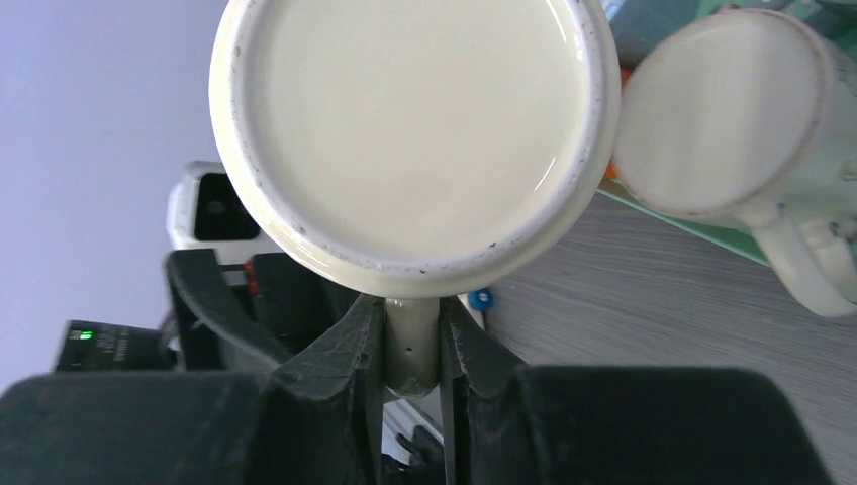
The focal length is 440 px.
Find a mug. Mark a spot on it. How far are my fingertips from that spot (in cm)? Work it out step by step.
Where the fingertips would meet: pixel (414, 301), depth ≈ 14.9 cm
Mug: pixel (414, 118), depth ≈ 10.2 cm
Forward = object depth − fingertip depth = 10.2 − 14.9 = -4.7 cm
Right of the fingertips ≈ 0.1 cm
Down from the fingertips ≈ -4.8 cm
Straight-line distance = √(forward² + right² + down²) = √((-4.7)² + 0.1² + (-4.8)²) = 6.7 cm
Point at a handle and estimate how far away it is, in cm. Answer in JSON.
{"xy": [792, 257], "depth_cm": 19.4}
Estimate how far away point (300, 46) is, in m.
0.102
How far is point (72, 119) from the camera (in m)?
0.545
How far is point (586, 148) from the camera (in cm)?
10.1
